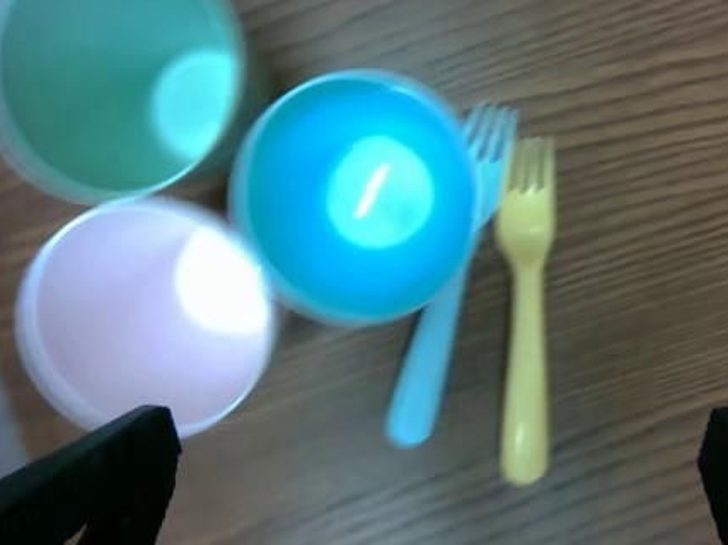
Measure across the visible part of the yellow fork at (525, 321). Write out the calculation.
Physical size ≈ 16.3 cm
Edges: (525, 138), (525, 484)
Apparent size = 484 − 138 = 346 px
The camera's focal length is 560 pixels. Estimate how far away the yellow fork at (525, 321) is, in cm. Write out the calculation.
Depth = focal length × physical size / apparent size = 560 × 16.3 / 346 = 26.4 cm
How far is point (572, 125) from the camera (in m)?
0.253
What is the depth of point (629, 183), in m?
0.256
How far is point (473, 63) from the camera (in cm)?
24.9
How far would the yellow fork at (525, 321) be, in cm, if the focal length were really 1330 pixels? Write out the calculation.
Depth = focal length × physical size / apparent size = 1330 × 16.3 / 346 = 62.7 cm
